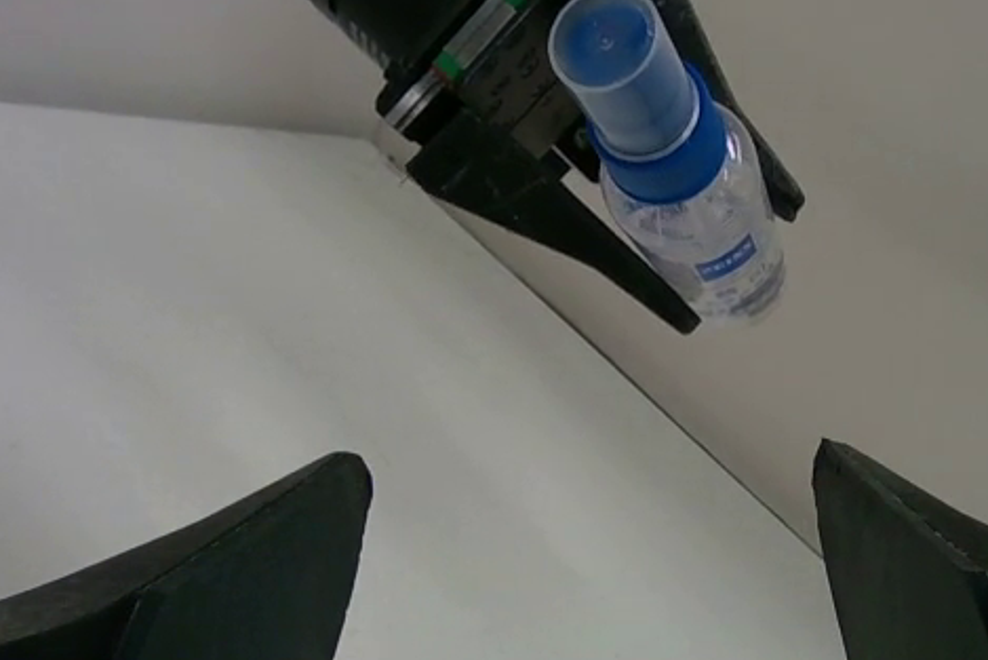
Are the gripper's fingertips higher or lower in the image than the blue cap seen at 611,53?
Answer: The gripper's fingertips are lower in the image.
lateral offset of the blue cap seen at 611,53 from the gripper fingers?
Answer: 0.004 meters to the right, more or less.
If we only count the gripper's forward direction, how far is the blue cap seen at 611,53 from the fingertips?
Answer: 0.036 meters more.
